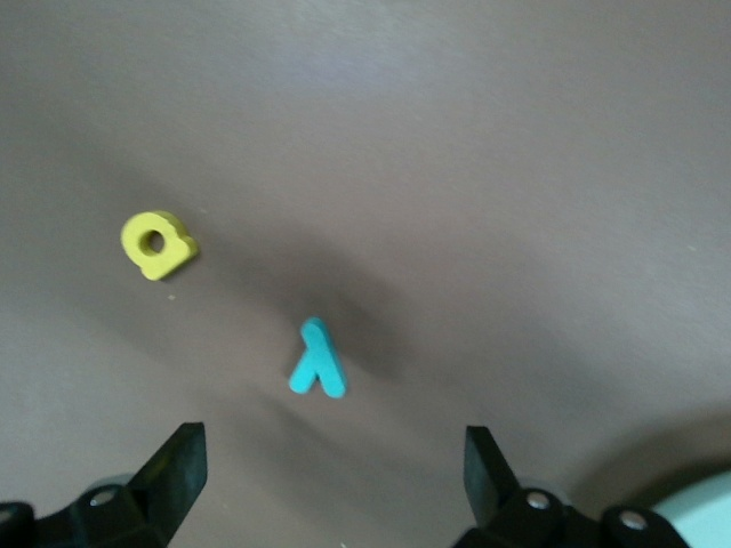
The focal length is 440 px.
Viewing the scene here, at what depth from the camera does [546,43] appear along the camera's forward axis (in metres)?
0.156

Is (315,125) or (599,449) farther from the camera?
(599,449)

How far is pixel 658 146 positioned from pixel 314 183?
0.130m

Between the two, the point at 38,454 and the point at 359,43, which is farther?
the point at 38,454

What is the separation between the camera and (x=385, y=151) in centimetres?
17.0

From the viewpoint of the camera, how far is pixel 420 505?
20.8 cm

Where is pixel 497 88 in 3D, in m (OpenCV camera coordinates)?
(0.047, -0.069, 0.161)

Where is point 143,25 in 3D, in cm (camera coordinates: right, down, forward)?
(-8.4, -9.4, 16.4)

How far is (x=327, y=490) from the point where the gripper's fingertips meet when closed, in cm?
6.3

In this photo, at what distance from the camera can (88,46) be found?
16.7 cm

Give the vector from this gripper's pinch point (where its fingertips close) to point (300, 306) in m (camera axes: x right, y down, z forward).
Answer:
(-0.018, -0.047, 0.024)

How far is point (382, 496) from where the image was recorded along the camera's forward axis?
208mm

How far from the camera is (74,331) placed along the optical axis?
0.198 m

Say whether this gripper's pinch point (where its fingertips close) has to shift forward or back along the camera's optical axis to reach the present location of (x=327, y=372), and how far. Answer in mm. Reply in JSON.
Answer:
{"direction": "forward", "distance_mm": 24}

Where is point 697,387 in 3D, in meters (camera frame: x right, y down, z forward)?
(0.138, 0.047, 0.184)

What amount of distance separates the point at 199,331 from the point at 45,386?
84 millimetres

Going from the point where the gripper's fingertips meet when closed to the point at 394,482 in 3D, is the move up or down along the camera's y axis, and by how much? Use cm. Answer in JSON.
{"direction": "down", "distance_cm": 3.7}

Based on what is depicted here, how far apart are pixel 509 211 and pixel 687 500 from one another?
0.141 metres

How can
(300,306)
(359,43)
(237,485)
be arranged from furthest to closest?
(237,485) → (300,306) → (359,43)

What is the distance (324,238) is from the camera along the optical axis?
18.0cm

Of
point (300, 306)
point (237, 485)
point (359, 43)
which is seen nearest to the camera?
point (359, 43)

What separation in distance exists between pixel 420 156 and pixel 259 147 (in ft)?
0.206

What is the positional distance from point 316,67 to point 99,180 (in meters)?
0.100

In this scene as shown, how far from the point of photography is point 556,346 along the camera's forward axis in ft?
0.603

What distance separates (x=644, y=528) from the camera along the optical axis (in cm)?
9.2

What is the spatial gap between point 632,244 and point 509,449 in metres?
0.102

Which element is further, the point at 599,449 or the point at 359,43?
the point at 599,449
